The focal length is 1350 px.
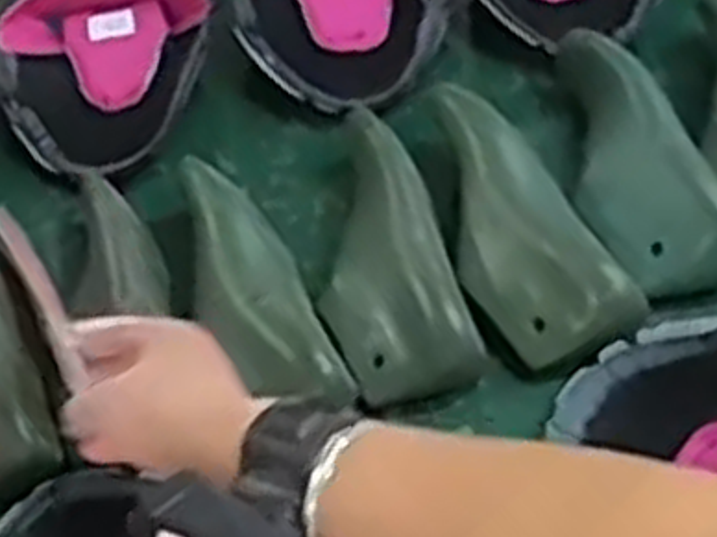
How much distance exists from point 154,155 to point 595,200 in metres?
0.317

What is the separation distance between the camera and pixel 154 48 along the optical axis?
100.2 cm

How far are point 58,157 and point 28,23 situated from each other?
11.5 cm

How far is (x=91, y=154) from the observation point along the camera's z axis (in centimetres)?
97.8

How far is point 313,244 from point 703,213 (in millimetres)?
248

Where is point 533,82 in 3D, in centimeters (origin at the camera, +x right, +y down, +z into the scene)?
(12.4, -13.3, 96.1)

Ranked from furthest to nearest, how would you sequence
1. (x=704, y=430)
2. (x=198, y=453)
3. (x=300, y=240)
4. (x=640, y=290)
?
(x=300, y=240)
(x=640, y=290)
(x=704, y=430)
(x=198, y=453)

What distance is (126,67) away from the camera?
99.6cm

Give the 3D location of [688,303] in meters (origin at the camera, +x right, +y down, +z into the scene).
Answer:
(0.196, 0.021, 0.814)

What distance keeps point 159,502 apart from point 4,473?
0.289 m

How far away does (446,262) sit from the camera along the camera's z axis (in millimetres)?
804

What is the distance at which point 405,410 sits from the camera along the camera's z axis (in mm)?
792

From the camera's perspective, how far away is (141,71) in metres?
0.994

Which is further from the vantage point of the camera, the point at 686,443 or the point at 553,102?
the point at 553,102

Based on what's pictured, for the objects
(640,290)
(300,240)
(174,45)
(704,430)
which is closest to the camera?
(704,430)

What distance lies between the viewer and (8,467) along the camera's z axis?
76.0 cm

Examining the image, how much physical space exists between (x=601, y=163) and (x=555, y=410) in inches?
6.91

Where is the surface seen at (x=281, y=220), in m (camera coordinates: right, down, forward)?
(-0.051, -0.032, 0.895)

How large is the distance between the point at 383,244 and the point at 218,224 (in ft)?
0.341

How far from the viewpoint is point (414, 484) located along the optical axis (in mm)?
463

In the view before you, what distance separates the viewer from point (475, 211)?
0.829 metres

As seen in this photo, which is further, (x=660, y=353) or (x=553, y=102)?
(x=553, y=102)
